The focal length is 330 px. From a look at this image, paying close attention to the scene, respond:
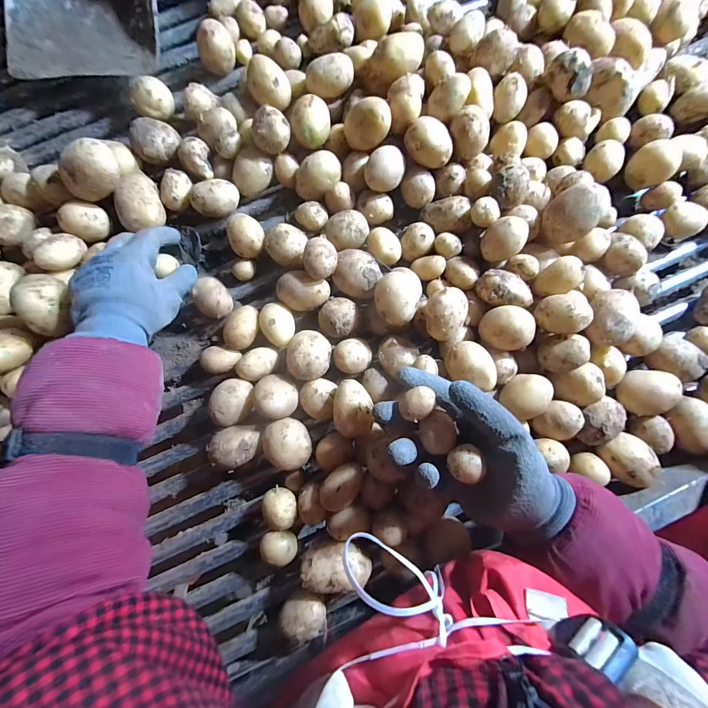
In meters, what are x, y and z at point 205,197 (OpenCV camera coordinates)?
(-0.171, -0.180, 0.380)

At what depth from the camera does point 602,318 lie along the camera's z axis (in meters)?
0.34

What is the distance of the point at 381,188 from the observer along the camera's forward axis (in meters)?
0.38

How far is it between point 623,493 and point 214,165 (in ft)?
1.96

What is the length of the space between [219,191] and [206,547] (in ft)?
1.34

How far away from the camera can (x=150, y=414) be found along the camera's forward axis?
30.2 centimetres

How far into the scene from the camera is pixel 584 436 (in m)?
0.36

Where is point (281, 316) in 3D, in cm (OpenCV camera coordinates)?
(-8.2, -4.2, 37.2)

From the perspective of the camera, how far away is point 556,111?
1.327 feet

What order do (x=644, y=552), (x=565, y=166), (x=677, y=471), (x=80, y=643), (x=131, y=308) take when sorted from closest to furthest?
(x=80, y=643), (x=644, y=552), (x=131, y=308), (x=677, y=471), (x=565, y=166)

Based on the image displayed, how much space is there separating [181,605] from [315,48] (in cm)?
61.4

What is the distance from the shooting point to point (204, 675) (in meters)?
0.22

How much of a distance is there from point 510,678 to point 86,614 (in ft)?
0.77

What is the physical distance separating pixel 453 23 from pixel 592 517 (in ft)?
1.79

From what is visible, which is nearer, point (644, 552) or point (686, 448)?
point (644, 552)

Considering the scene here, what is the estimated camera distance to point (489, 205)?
0.36 meters

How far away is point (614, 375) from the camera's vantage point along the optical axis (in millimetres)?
357

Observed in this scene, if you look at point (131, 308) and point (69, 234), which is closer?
point (131, 308)

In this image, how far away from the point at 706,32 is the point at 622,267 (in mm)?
449

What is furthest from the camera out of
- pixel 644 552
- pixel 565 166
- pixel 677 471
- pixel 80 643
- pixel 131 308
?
pixel 565 166

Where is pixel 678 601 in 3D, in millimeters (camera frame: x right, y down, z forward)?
(246, 188, 251)

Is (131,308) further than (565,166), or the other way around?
(565,166)

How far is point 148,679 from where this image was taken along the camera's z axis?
0.17 m
